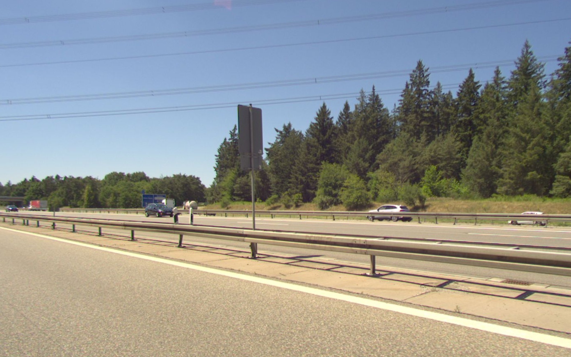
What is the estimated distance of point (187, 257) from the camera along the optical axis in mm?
11289

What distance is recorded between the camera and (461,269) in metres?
8.51

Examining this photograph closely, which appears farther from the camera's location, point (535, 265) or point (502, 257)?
point (502, 257)

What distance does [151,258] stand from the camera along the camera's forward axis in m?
11.4

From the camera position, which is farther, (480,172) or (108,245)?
(480,172)

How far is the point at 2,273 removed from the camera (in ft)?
31.0

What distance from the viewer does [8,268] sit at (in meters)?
10.1

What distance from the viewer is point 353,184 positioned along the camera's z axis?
77.1m

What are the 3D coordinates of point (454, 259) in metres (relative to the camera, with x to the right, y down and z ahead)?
(2.75, 1.28, 6.41)

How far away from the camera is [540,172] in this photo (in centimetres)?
6508

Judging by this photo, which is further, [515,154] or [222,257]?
[515,154]

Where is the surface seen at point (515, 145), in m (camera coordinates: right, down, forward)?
(39.43, -5.48, 67.97)

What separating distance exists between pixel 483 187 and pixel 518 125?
40.6ft

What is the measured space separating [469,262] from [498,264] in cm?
44

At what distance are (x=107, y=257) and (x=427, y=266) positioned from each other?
28.7 ft

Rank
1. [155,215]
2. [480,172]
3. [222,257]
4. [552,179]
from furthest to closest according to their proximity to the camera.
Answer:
[480,172], [552,179], [155,215], [222,257]

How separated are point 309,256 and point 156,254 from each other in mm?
4598

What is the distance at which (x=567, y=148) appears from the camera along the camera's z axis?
6244 centimetres

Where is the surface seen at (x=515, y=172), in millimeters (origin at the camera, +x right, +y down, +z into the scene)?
(39224, -957, 67445)

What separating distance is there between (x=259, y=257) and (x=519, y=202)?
59.3 m

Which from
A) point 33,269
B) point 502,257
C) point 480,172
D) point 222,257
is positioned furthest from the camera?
point 480,172

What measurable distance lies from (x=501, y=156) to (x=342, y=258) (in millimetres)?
77831

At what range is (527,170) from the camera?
66149mm
